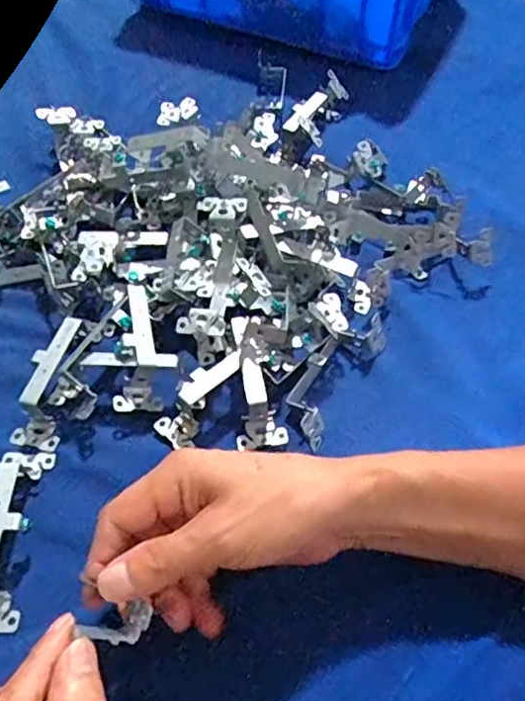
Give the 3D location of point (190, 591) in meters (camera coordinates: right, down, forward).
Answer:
(-0.038, 0.128, 0.314)

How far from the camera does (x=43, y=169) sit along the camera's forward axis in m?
0.545

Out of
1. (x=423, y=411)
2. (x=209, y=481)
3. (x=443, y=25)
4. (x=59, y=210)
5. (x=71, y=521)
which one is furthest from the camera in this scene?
(x=443, y=25)

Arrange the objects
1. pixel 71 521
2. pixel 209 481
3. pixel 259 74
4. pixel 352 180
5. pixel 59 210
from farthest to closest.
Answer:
pixel 259 74
pixel 352 180
pixel 59 210
pixel 71 521
pixel 209 481

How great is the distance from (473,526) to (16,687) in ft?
0.745

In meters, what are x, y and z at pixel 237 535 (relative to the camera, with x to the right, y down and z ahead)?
(-0.012, 0.089, 0.282)

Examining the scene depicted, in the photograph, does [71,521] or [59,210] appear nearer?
[71,521]

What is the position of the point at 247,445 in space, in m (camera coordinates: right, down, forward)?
(-0.009, 0.063, 0.384)

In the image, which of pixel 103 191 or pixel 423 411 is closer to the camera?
pixel 423 411

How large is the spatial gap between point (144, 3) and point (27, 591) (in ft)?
2.065

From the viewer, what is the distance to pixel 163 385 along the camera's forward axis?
0.403 m

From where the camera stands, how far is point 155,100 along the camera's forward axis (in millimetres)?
594

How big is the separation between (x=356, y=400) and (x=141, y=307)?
164 mm

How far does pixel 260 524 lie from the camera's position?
0.285 m

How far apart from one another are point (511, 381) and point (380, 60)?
38.6cm

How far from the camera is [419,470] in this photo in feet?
1.006

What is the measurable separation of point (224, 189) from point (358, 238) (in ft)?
0.381

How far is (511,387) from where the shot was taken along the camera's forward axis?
0.422 metres

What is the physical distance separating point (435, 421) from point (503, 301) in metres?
0.122

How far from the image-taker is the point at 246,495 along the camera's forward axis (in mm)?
289

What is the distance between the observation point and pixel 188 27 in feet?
2.176

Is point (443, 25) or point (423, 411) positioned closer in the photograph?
point (423, 411)

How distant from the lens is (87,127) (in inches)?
20.65
